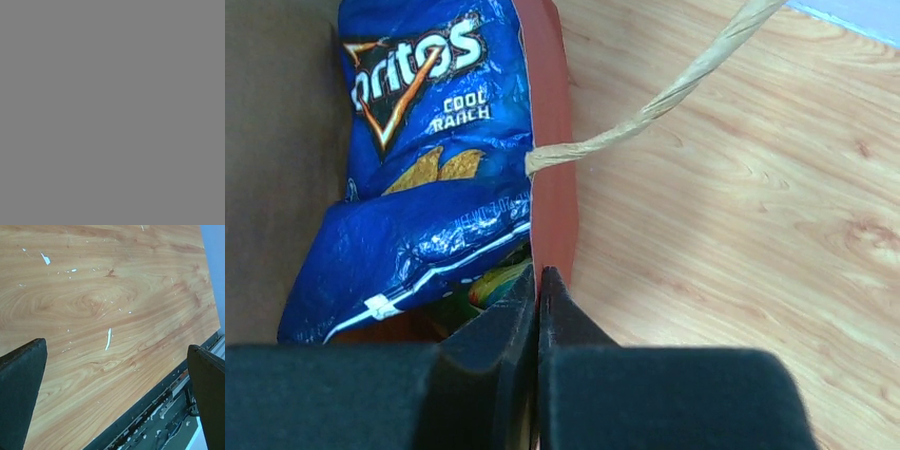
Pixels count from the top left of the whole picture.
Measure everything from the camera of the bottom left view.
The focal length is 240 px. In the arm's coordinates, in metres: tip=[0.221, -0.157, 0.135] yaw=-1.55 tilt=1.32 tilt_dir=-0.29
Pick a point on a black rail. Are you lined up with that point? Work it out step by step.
Black rail: at (162, 412)
Going straight down, the gripper lands at: (12, 357)
Offset right in the picture: about 0.296 m
Offset up in the picture: about -0.064 m
Picture right, in the arm's axes = (cos(yaw), sin(yaw)) = (cos(-1.55), sin(-1.55)) = (0.021, -1.000)
Picture up, in the arm's axes = (-sin(yaw), cos(yaw)) = (1.000, 0.021)
Move = offset right * picture right + offset up * picture up = 0.296 * (0.021, -1.000) + (-0.064) * (1.000, 0.021) = (-0.058, -0.297) m
Target = tip + move = (0.221, -0.157) + (-0.058, -0.297) = (0.163, -0.454) m
Length of the move = sqrt((-0.058)^2 + (-0.297)^2) = 0.303 m
Lined up (within 0.02 m)? 0.303 >= 0.02, so no
